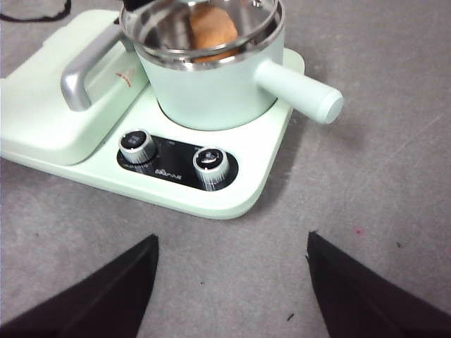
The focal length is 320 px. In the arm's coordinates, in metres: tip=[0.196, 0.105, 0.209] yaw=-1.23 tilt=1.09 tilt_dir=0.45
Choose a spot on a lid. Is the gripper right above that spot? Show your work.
Lid: pixel (188, 20)
Where the gripper would land: below the image
Offset right in the image ~ -0.058 m
Offset up in the image ~ 0.289 m
Image right, in the arm's axes = (cos(yaw), sin(yaw)) = (cos(-1.23), sin(-1.23)) = (0.334, -0.942)
Image up, in the arm's axes = (-sin(yaw), cos(yaw)) = (0.942, 0.334)
Move = offset right * image right + offset up * image up = -0.058 * (0.334, -0.942) + 0.289 * (0.942, 0.334) = (0.253, 0.151) m
Goal = tip + move = (0.196, 0.105) + (0.253, 0.151) = (0.449, 0.256) m
Distance to move = sqrt(0.253**2 + 0.151**2) = 0.295 m
Lined up (within 0.02 m)? 0.295 >= 0.02, so no
